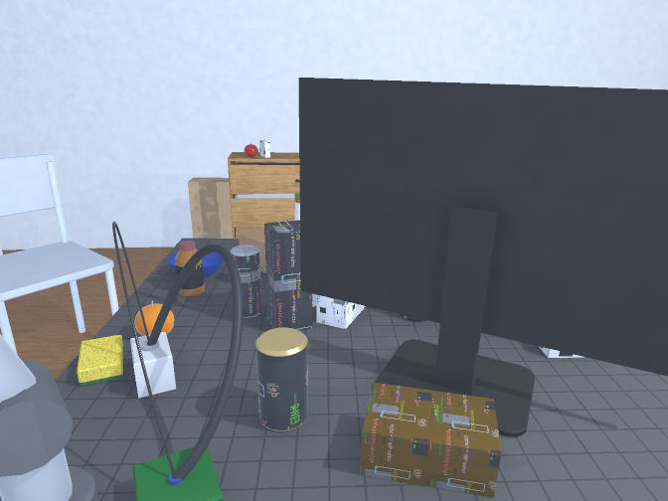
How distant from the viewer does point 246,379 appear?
0.728m

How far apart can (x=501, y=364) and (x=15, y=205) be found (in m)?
2.044

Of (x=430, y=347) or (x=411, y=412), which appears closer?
(x=411, y=412)

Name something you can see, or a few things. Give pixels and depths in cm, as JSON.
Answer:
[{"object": "monitor", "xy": [520, 219], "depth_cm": 59.4}, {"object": "bottle", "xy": [196, 276], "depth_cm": 99.2}, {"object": "can", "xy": [282, 378], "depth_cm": 58.8}]

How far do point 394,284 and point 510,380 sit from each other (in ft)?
0.764

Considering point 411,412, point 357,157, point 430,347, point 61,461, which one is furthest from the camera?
point 430,347

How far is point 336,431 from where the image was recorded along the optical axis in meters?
0.620

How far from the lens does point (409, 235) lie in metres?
0.673

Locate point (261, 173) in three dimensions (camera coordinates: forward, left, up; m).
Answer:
(2.290, 0.345, 0.373)

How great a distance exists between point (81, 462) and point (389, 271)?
0.462 metres

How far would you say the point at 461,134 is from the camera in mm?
596

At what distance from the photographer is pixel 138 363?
66.8 cm

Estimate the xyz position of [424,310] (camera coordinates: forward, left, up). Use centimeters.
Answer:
(69.8, -13.7, -9.0)

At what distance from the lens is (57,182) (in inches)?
82.36

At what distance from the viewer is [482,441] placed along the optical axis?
1.682 ft

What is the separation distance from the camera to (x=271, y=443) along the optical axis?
601mm

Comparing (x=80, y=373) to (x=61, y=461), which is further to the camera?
(x=80, y=373)

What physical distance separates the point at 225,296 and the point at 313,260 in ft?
1.034
